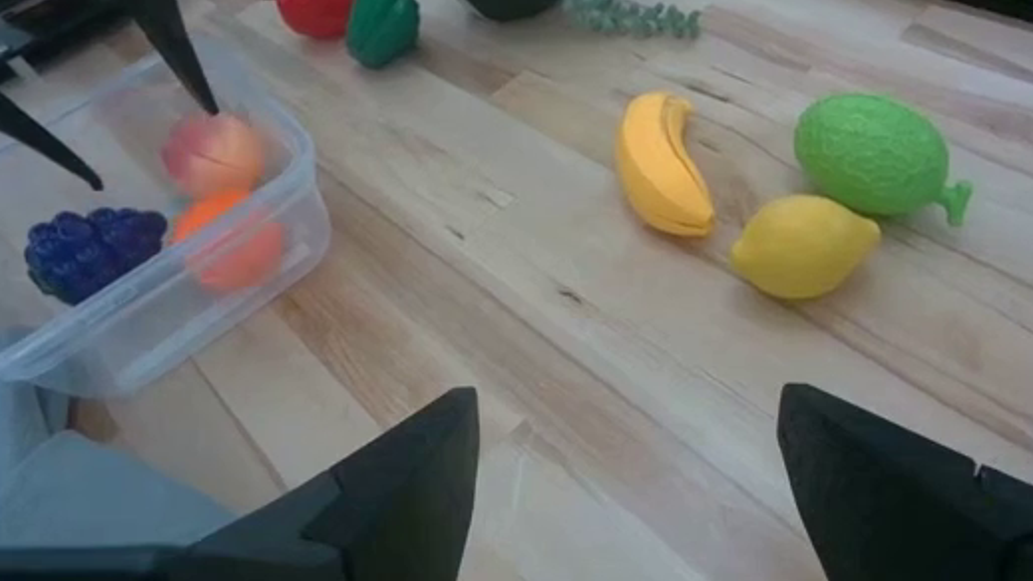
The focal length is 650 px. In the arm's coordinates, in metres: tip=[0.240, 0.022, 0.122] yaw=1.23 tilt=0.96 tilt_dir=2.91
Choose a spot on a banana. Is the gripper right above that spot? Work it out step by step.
Banana: at (661, 182)
Going straight down, the gripper lands at: (660, 577)
Offset right in the picture ~ 0.013 m
Offset up in the picture ~ 0.166 m
Picture right, in the arm's axes = (cos(yaw), sin(yaw)) = (cos(1.23), sin(1.23)) = (0.334, 0.942)
Picture up, in the arm's axes = (-sin(yaw), cos(yaw)) = (-0.942, 0.334)
Move = offset right * picture right + offset up * picture up = 0.013 * (0.334, 0.942) + 0.166 * (-0.942, 0.334) = (-0.152, 0.068) m
New position = tip + move = (0.240, 0.022) + (-0.152, 0.068) = (0.088, 0.090) m
Length of the move = sqrt((-0.152)**2 + 0.068**2) = 0.167 m
Lined up (within 0.02 m)? 0.167 >= 0.02, so no
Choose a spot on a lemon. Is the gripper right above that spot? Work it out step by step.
Lemon: at (803, 243)
Going straight down, the gripper lands at: (660, 577)
Offset right in the picture ~ 0.067 m
Offset up in the picture ~ 0.118 m
Picture right, in the arm's axes = (cos(yaw), sin(yaw)) = (cos(1.23), sin(1.23)) = (0.334, 0.942)
Picture up, in the arm's axes = (-sin(yaw), cos(yaw)) = (-0.942, 0.334)
Move = offset right * picture right + offset up * picture up = 0.067 * (0.334, 0.942) + 0.118 * (-0.942, 0.334) = (-0.089, 0.103) m
New position = tip + move = (0.240, 0.022) + (-0.089, 0.103) = (0.151, 0.125) m
Length of the move = sqrt((-0.089)**2 + 0.103**2) = 0.136 m
Lined up (within 0.02 m)? 0.136 >= 0.02, so no
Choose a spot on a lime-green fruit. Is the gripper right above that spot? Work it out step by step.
Lime-green fruit: at (870, 146)
Going straight down, the gripper lands at: (660, 577)
Offset right in the picture ~ 0.103 m
Offset up in the picture ~ 0.164 m
Picture right, in the arm's axes = (cos(yaw), sin(yaw)) = (cos(1.23), sin(1.23)) = (0.334, 0.942)
Picture up, in the arm's axes = (-sin(yaw), cos(yaw)) = (-0.942, 0.334)
Move = offset right * picture right + offset up * picture up = 0.103 * (0.334, 0.942) + 0.164 * (-0.942, 0.334) = (-0.120, 0.152) m
New position = tip + move = (0.240, 0.022) + (-0.120, 0.152) = (0.120, 0.174) m
Length of the move = sqrt((-0.120)**2 + 0.152**2) = 0.194 m
Lined up (within 0.02 m)? 0.194 >= 0.02, so no
